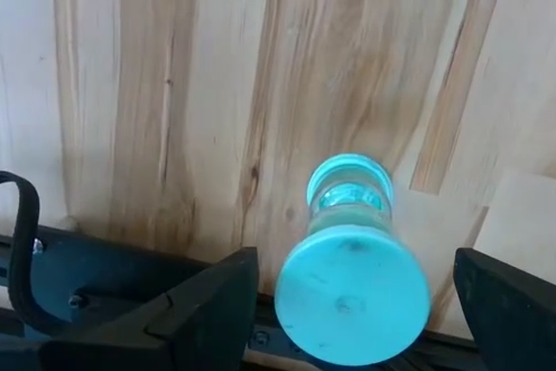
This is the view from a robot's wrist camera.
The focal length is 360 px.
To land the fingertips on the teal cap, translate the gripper 0.1 inches left, 0.1 inches down and 0.4 inches back.
